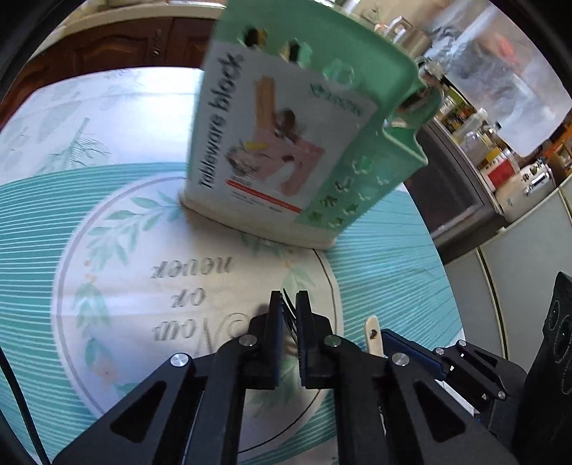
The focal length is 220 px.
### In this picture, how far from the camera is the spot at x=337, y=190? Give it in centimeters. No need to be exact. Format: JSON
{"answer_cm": 12}

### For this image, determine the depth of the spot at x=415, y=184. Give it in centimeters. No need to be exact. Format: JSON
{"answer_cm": 60}

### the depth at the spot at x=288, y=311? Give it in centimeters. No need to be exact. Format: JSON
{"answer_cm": 14}

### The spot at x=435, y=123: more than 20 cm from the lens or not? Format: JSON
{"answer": true}

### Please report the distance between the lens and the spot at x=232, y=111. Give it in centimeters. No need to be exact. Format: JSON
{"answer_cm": 8}

